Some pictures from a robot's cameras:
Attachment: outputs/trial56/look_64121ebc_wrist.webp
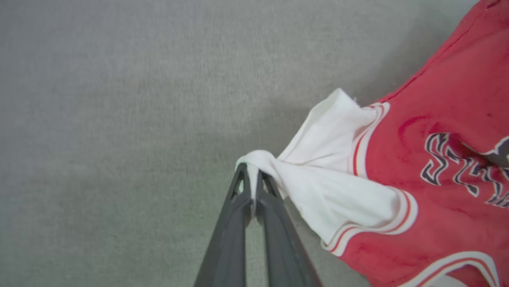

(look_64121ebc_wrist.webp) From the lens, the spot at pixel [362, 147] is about 16 centimetres away.
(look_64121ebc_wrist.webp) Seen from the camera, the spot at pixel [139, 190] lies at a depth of 15 centimetres.
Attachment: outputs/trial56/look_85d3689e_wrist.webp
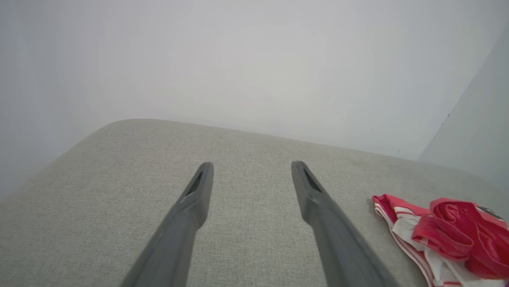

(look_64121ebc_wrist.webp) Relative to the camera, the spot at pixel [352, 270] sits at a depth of 16 centimetres.
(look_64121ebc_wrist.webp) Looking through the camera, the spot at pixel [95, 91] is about 16 centimetres away.
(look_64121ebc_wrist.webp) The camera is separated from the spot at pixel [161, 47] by 18 centimetres.
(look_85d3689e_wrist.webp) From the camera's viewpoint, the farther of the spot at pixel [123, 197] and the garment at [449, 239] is the spot at pixel [123, 197].
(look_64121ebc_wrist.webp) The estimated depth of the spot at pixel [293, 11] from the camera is 21 centimetres.
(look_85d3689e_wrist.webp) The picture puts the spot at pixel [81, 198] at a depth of 23 centimetres.
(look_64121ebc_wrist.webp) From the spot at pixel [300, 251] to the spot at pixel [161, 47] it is 20 centimetres.
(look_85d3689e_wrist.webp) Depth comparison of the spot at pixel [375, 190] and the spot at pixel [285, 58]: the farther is the spot at pixel [285, 58].
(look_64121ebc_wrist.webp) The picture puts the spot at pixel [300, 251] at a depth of 6 centimetres.
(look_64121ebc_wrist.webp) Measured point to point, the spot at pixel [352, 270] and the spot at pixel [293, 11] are 25 centimetres apart.
